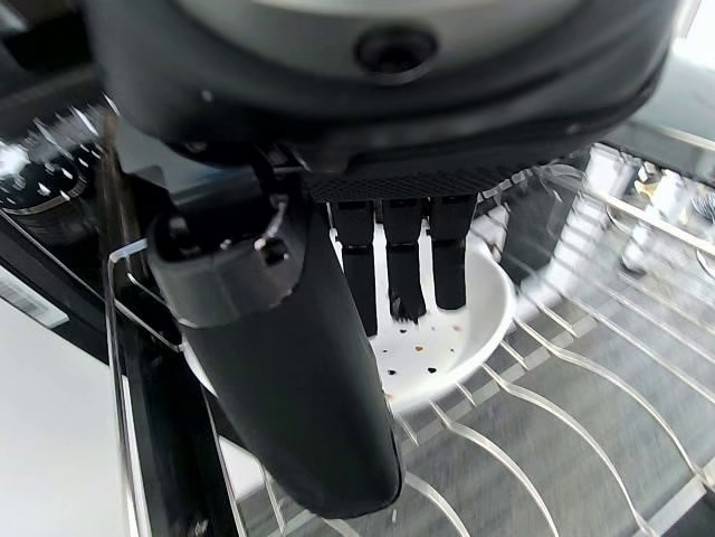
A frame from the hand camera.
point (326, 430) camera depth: 0.07 m.
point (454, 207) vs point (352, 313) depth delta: 0.06 m.
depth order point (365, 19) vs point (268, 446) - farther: Point (268, 446).
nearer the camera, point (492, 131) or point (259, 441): Point (492, 131).
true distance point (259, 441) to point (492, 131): 0.07 m.
